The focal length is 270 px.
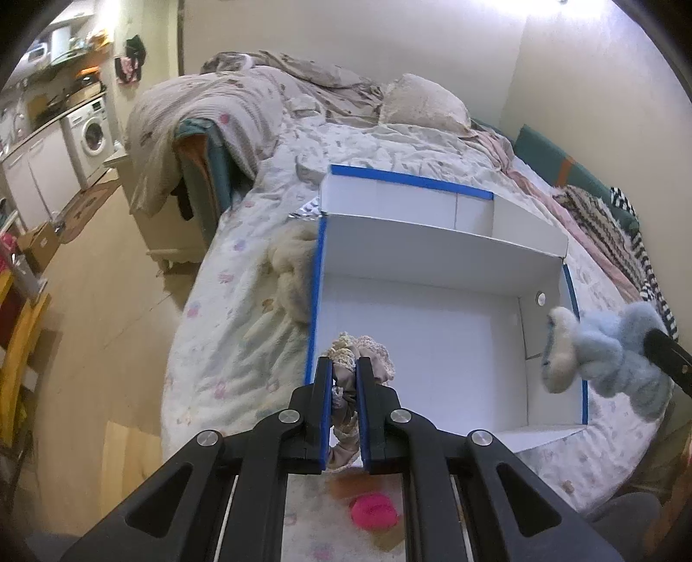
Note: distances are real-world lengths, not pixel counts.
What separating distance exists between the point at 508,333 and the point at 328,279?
0.289 m

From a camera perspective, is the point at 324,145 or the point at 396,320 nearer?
the point at 396,320

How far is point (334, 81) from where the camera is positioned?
1.084 metres

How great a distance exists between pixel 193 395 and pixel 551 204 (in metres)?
1.217

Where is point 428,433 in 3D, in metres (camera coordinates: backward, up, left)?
(-0.069, -0.042, -0.026)

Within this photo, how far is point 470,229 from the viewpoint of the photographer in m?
0.479

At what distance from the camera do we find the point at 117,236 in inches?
43.93

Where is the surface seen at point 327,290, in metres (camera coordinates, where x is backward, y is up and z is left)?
(-0.359, 0.005, 0.022)

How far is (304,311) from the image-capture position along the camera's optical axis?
0.339 m

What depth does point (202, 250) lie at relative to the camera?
869mm

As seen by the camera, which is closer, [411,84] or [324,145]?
[324,145]

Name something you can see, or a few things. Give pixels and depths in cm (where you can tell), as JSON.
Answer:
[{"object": "pillow", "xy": [422, 104], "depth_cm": 90.8}, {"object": "washing machine", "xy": [93, 132]}]

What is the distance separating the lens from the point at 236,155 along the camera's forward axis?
0.457 metres

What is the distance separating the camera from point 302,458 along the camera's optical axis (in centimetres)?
6.6

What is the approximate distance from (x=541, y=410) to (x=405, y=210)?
0.411 metres

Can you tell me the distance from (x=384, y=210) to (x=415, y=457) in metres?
0.454

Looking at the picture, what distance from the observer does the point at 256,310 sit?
14.50 inches

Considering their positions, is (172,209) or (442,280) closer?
(442,280)
